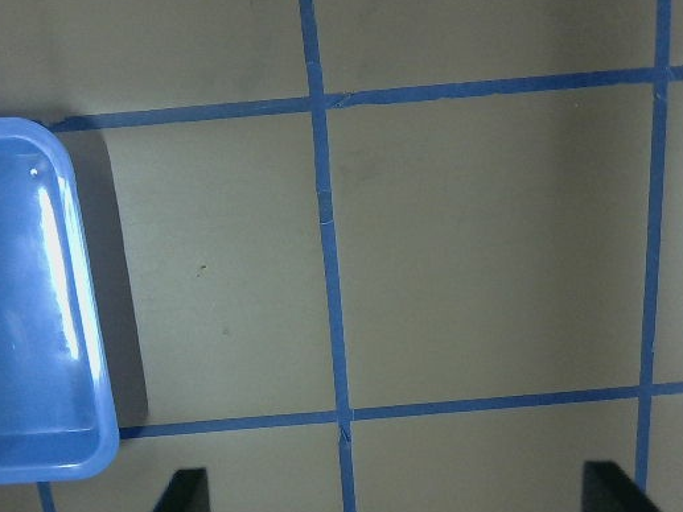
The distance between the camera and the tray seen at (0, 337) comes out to forty-six centimetres.
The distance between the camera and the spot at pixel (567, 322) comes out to forty-seven centimetres.
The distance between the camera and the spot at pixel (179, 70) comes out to forty-two centimetres.
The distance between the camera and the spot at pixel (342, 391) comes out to forty-eight centimetres.
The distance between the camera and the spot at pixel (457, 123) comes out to forty-three centimetres.
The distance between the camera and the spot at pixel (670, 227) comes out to forty-five centimetres.
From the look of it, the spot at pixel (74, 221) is forty-one centimetres from the camera.
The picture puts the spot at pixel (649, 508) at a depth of twelve centimetres.
